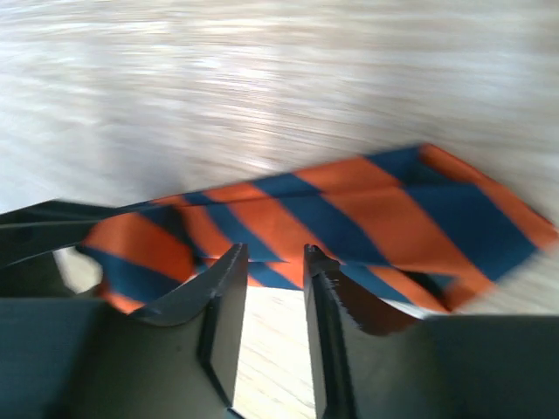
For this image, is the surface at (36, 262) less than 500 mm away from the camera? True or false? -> True
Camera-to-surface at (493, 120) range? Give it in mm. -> About 108 mm
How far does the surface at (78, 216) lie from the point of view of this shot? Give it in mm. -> About 200 mm
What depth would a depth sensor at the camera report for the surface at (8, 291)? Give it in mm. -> About 176 mm
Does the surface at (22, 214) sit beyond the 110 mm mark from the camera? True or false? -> True
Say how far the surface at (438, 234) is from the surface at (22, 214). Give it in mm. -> About 212 mm
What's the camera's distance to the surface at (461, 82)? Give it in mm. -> About 110 mm
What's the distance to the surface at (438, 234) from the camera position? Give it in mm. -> About 127 mm
